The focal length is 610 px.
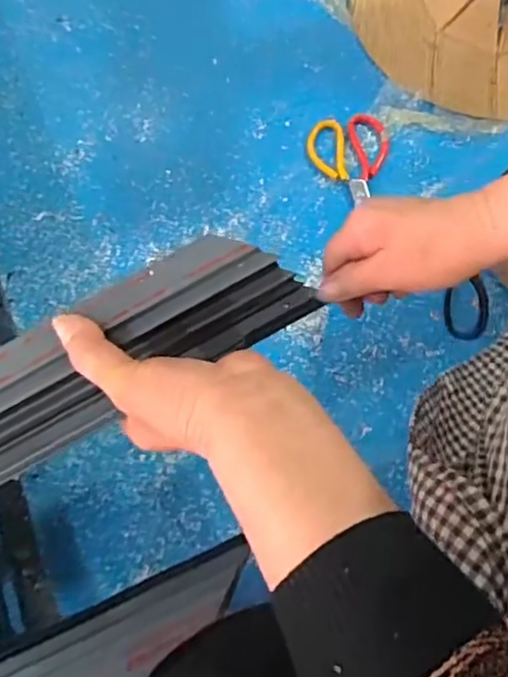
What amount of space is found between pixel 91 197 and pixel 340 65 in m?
0.421

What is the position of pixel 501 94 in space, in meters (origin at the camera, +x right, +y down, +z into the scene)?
(0.370, -0.365, 0.830)

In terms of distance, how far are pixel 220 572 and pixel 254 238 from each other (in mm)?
456

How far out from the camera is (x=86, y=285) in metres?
0.829

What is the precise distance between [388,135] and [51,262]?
0.494 m

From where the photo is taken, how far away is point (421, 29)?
854mm

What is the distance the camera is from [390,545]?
0.305m

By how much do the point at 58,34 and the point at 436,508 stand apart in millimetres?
917

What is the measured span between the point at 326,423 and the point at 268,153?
61.8 cm

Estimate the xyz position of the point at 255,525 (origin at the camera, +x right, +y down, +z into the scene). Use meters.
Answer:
(0.003, 0.083, 0.313)

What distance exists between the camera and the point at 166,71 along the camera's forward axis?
90.3 centimetres

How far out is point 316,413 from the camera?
0.319 m

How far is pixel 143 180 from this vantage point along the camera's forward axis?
2.833ft

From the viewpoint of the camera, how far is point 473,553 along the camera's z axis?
13.65 inches

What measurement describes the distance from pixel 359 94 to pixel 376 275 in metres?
0.615

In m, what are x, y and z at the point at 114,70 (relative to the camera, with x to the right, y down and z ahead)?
(-0.215, -0.421, 0.915)

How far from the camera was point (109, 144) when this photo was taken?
2.897 feet

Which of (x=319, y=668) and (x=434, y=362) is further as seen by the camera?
(x=434, y=362)

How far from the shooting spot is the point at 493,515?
1.162ft
